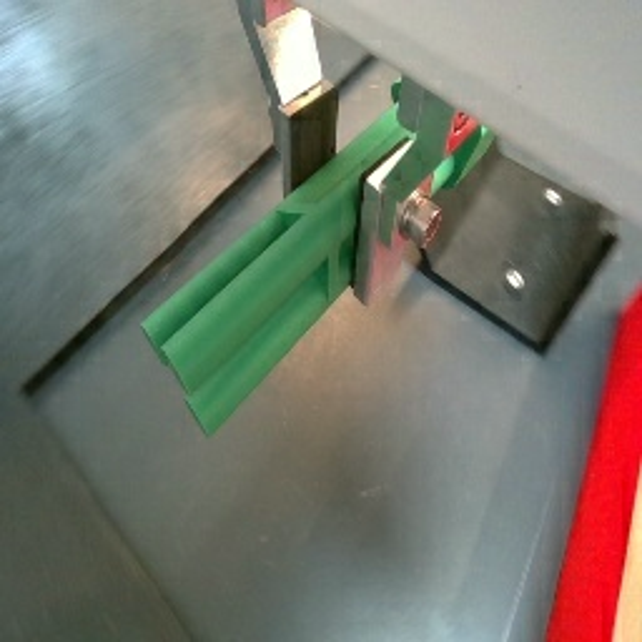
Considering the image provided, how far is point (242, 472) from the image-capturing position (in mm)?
205

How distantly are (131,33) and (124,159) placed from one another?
65 millimetres

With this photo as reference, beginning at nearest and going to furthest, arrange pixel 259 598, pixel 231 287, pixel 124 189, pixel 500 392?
pixel 231 287, pixel 259 598, pixel 500 392, pixel 124 189

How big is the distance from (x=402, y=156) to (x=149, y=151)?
0.665 feet

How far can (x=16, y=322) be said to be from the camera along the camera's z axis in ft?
0.705

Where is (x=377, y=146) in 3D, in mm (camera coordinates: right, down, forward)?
(22, -46, 136)

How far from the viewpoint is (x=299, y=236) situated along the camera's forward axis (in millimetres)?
117

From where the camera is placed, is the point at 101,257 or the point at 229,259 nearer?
the point at 229,259

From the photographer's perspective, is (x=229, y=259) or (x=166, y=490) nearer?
(x=229, y=259)

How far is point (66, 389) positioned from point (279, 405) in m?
0.124

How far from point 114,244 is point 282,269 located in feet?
0.582

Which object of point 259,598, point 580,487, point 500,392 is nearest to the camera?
point 259,598

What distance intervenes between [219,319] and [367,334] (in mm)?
154

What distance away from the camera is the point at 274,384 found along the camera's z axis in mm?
228

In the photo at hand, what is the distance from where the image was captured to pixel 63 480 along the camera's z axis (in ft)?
0.616

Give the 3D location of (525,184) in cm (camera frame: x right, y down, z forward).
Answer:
(16.1, -7.9, 29.6)

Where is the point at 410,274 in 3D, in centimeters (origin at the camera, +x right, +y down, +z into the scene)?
(6.5, -2.5, 26.6)

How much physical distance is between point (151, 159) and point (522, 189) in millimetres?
268

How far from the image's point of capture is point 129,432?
0.703 ft

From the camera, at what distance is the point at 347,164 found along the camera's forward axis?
13.3cm

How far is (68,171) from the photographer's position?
232 millimetres

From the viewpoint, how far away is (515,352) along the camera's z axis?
0.779 ft

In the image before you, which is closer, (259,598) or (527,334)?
(259,598)
